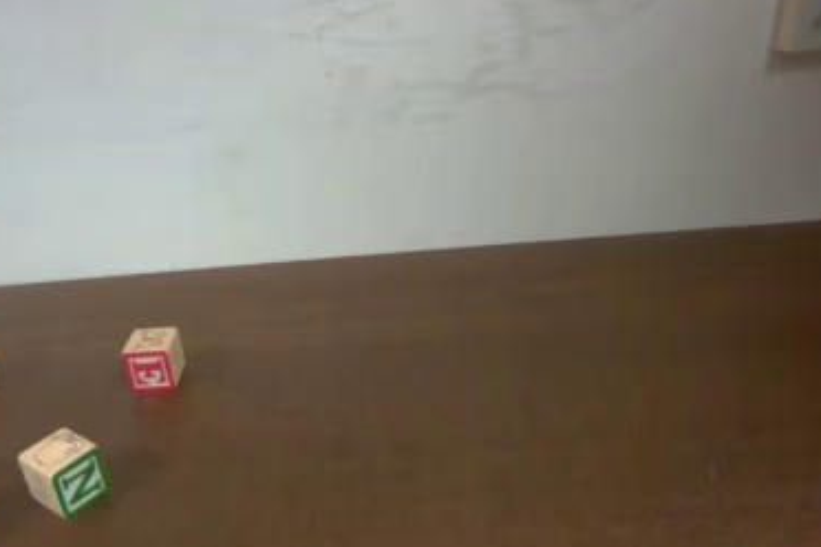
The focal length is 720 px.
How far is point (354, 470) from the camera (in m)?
0.376
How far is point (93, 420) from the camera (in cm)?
44.2
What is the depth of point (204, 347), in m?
0.508
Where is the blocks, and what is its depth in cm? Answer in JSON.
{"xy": [65, 470], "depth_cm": 35.8}
